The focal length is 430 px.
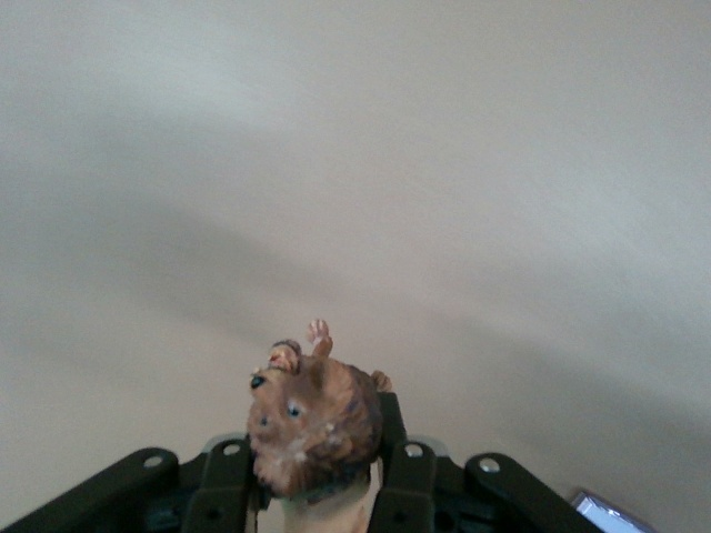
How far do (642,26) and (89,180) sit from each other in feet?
1.35

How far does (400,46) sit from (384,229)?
0.419 feet

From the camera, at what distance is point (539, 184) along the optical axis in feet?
1.01

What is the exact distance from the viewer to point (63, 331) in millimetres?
365

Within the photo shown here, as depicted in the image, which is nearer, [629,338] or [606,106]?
[606,106]

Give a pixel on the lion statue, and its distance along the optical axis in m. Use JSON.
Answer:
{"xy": [317, 429], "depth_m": 0.110}

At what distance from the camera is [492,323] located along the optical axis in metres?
0.33

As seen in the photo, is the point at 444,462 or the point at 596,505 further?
the point at 596,505

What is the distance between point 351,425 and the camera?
0.373 ft

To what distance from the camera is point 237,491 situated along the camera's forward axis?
0.302 ft

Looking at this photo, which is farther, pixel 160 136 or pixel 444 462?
pixel 160 136

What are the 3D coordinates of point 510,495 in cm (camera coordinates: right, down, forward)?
(3.5, 5.2, 9.8)

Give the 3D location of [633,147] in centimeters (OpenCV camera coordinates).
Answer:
(19.0, -8.6, 29.6)

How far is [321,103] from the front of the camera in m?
0.31

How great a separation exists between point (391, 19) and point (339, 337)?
23.4 cm

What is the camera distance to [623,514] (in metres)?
0.35

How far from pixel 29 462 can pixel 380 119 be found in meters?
0.44

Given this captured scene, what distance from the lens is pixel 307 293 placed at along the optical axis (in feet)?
1.11
